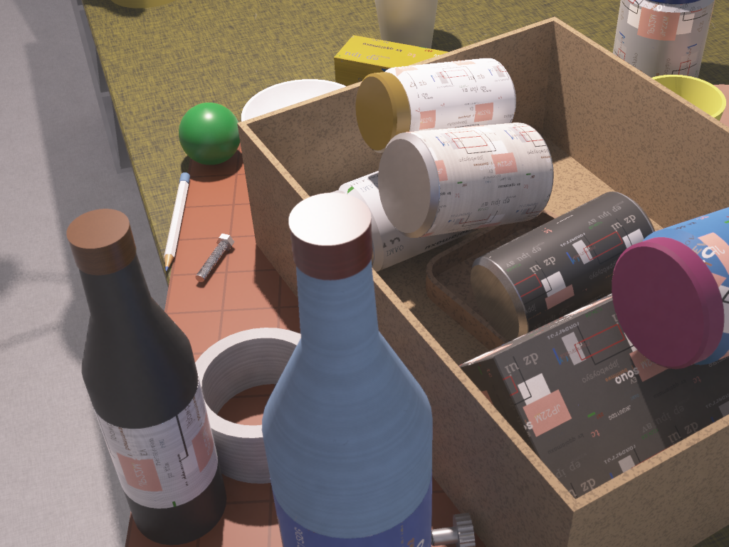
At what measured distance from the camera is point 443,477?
608mm

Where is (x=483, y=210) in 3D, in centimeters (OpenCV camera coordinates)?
(8.3, -4.4, 67.0)

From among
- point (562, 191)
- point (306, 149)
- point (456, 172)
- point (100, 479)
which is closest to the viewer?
point (456, 172)

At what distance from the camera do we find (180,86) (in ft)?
3.271

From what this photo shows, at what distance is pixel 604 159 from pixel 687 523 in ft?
1.213

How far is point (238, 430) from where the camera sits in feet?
1.963

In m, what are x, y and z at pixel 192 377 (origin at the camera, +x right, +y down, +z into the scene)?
(-0.095, 0.057, 0.527)

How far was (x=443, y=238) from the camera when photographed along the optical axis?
29.72 inches

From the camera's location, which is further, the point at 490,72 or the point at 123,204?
the point at 123,204

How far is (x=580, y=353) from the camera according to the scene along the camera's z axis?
56.4 cm

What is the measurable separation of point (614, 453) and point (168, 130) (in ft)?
1.849

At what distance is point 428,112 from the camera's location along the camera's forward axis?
0.689 meters

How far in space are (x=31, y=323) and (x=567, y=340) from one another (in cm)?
158.2

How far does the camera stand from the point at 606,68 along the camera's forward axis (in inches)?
30.83

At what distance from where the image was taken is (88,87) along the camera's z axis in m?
2.601

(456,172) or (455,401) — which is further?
(456,172)

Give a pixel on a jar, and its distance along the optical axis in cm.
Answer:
[433, 99], 69.1 cm

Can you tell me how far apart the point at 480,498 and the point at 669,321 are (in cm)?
15.0
